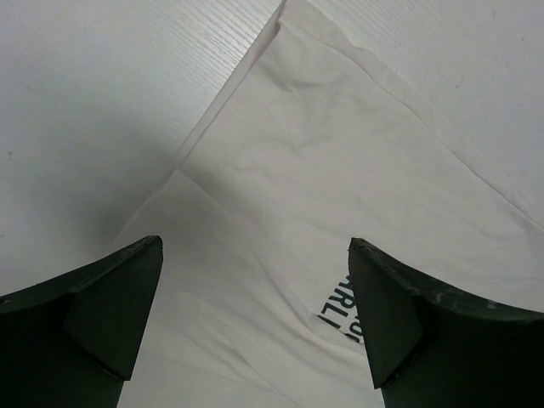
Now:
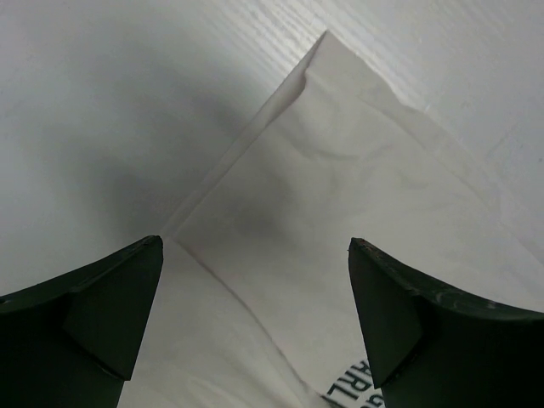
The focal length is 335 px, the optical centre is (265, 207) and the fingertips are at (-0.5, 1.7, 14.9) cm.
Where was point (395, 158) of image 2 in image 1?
[352, 87]
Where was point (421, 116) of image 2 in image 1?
[367, 53]
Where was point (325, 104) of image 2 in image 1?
[295, 44]
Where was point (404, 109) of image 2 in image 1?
[354, 47]
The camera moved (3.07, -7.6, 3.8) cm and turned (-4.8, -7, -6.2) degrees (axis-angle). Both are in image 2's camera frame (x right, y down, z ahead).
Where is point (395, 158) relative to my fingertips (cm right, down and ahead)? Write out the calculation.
Same point in image 1: (352, 87)
Lens distortion: small
With the camera's turn undone = (352, 87) rotated by (4.8, 7, 6.2) degrees = (416, 62)
Shift in y = 62 - 158 = -96 px
Pixels from centre = 62 - 207 = -145 px
Depth = (focal length × move down - pixels from centre × move ahead) / shift = (335 × (-7.6) - (-145) × 3.8) / (-96) = (-2546 - (-551)) / (-96) = -1995 / (-96) = 20.8 cm
Right of the camera = (x - centre x) × depth / focal length = (395 - 265) × 20.8 / 335 = 8.1 cm
Down from the camera = (y - centre y) × depth / focal length = (158 - 207) × 20.8 / 335 = -3.0 cm
Offset = (right, down, depth) - fingertips = (8.1, -3.0, 20.8) - (-0.5, 1.7, 14.9) = (8.6, -4.7, 5.9) cm
Is that point where the fingertips would close? no
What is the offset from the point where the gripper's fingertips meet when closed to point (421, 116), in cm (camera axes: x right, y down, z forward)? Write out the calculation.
Same point in image 1: (367, 53)
Lens distortion: small
With the camera's turn undone = (367, 53) rotated by (4.8, 7, 6.2) degrees = (439, 24)
Shift in y = 24 - 116 = -92 px
Pixels from centre = 24 - 207 = -183 px
Depth = (focal length × move down - pixels from centre × move ahead) / shift = (335 × (-7.6) - (-183) × 3.8) / (-92) = (-2546 - (-695.4)) / (-92) = -1850.6 / (-92) = 20.1 cm
Right of the camera = (x - centre x) × depth / focal length = (421 - 265) × 20.1 / 335 = 9.4 cm
Down from the camera = (y - centre y) × depth / focal length = (116 - 207) × 20.1 / 335 = -5.5 cm
Offset = (right, down, depth) - fingertips = (9.4, -5.5, 20.1) - (-0.5, 1.7, 14.9) = (9.9, -7.2, 5.2) cm
Is that point where the fingertips would close? no
